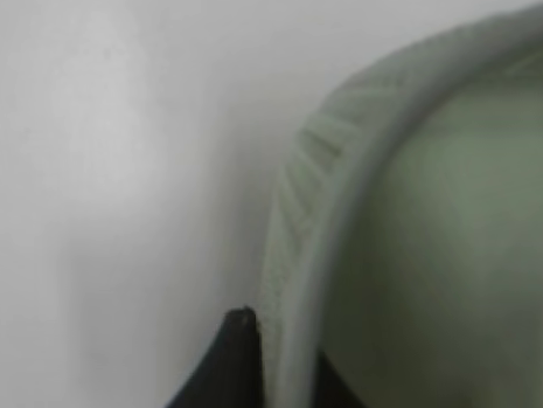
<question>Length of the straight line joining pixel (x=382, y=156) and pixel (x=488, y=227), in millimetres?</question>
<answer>About 39 millimetres apart.</answer>
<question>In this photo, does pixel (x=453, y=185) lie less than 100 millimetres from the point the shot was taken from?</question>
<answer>No.</answer>
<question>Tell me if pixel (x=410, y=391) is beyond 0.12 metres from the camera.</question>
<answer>Yes.</answer>
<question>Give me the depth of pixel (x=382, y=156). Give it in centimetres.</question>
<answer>17.4 centimetres.</answer>
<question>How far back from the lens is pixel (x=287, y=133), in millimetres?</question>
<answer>Maybe 198 millimetres.</answer>
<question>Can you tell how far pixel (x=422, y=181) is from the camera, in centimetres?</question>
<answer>17.4 centimetres.</answer>
